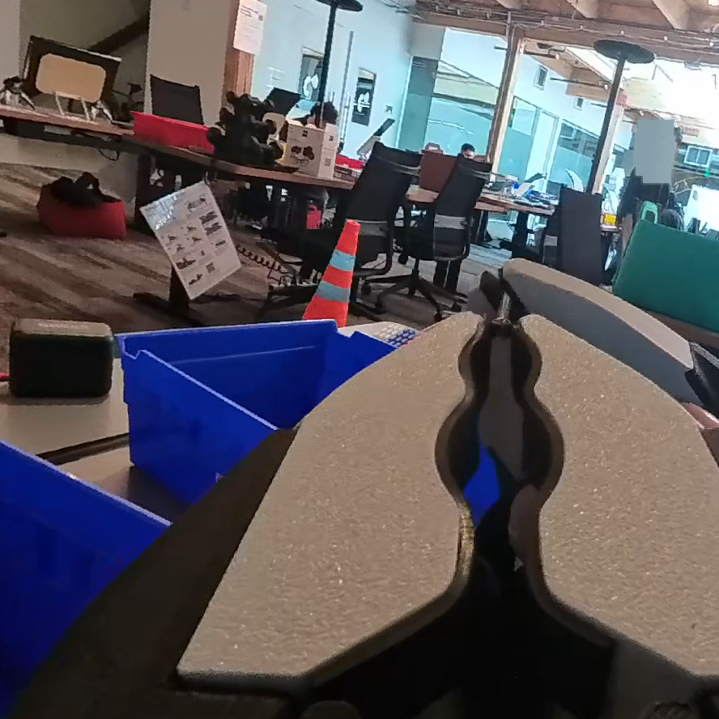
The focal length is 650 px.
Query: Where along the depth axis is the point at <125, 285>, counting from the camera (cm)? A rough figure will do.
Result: Around 376 centimetres.
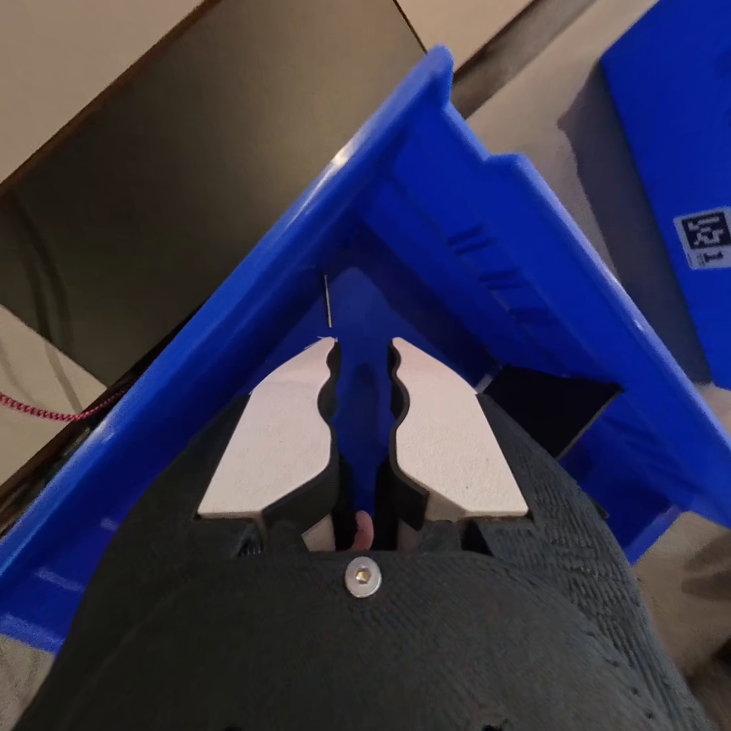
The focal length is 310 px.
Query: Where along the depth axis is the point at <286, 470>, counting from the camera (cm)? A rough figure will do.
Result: Around 7 centimetres.
